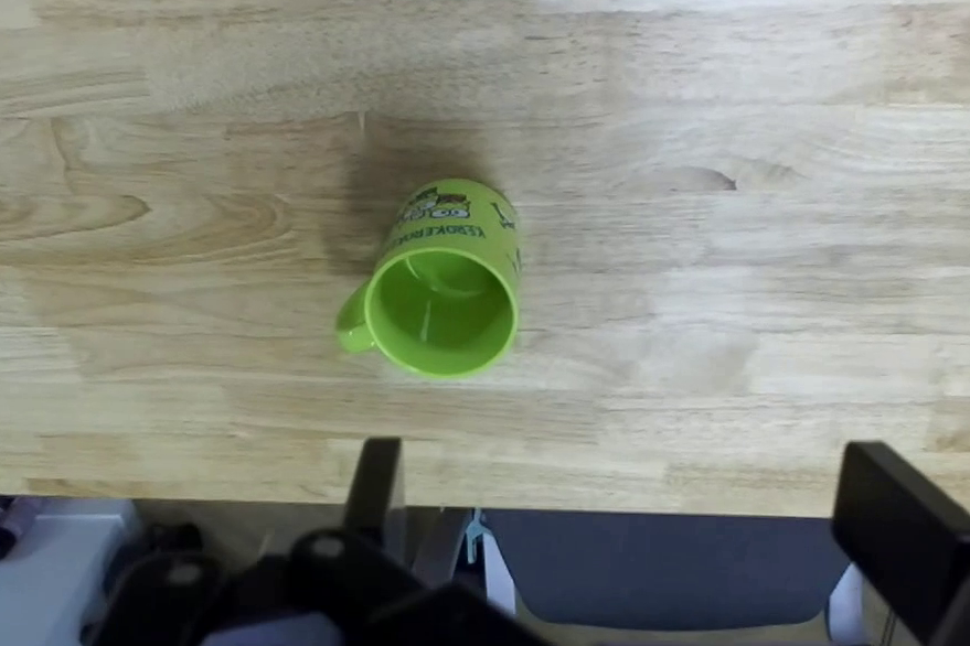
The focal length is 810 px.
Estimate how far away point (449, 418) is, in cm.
61.2
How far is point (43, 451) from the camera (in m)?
0.667
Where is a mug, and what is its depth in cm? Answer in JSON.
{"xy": [432, 310], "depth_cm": 51.6}
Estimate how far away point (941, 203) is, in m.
0.483
